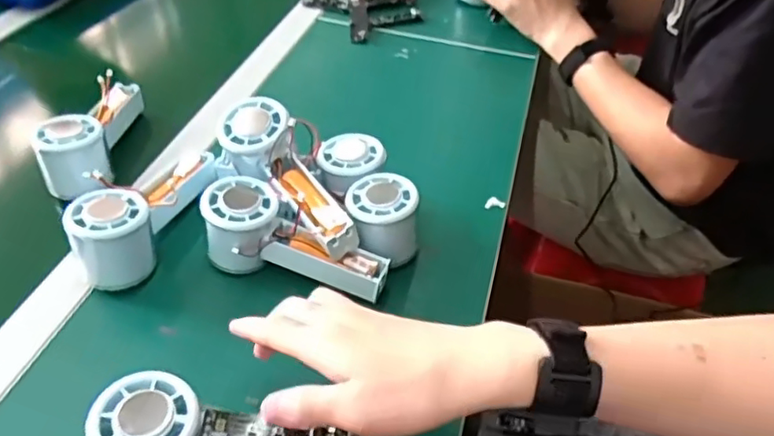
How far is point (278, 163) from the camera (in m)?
0.46
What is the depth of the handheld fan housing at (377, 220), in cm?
50.0
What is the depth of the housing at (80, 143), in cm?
58.6
